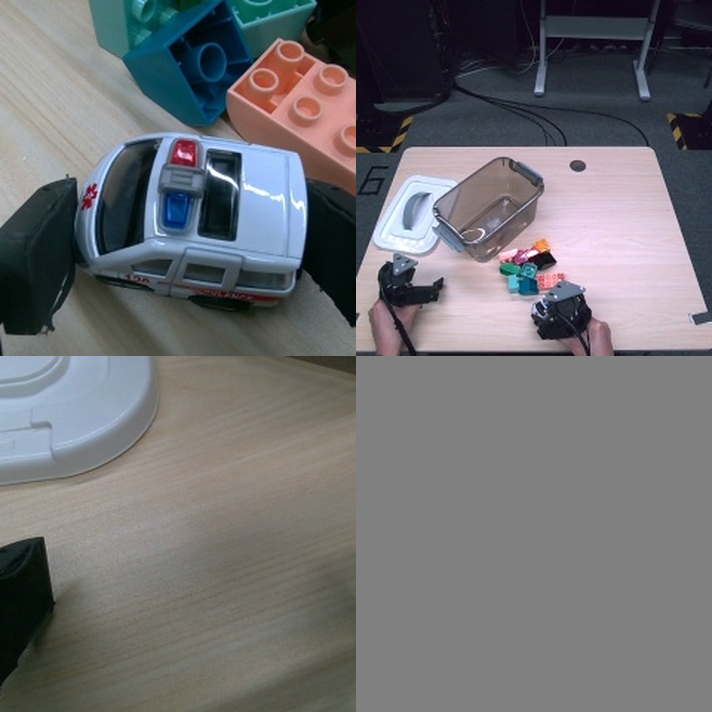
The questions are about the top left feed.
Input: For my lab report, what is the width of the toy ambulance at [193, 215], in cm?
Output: 5.7 centimeters.
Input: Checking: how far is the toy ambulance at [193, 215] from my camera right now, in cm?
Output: 7.4 centimeters.
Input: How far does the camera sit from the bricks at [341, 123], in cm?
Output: 10.1 centimeters.
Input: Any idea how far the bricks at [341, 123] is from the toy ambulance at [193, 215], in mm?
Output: 62 millimeters.
